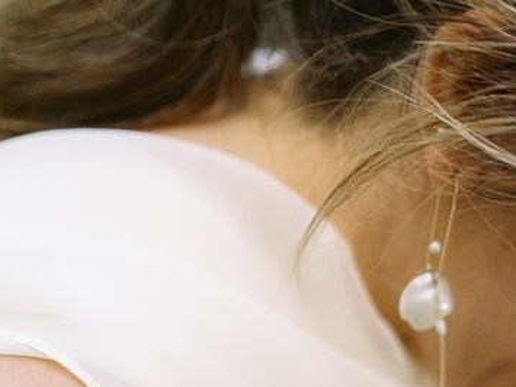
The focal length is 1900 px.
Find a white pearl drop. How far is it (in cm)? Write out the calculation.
Pixel: (425, 301)
Edge pixels: (412, 326), (439, 277)
Span in the image = √((439 - 412)² + (326 - 277)²) = 56 px
Actual span ≈ 1.7 cm
Depth = focal length · actual span / span in the image = 1900 · 1.7 / 56 = 57.7 cm
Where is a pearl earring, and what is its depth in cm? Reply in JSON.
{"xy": [432, 303], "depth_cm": 57.5}
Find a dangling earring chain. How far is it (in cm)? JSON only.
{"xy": [441, 323], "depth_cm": 57.7}
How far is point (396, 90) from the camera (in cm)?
54.4
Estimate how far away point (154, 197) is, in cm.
55.3
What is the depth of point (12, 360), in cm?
50.9
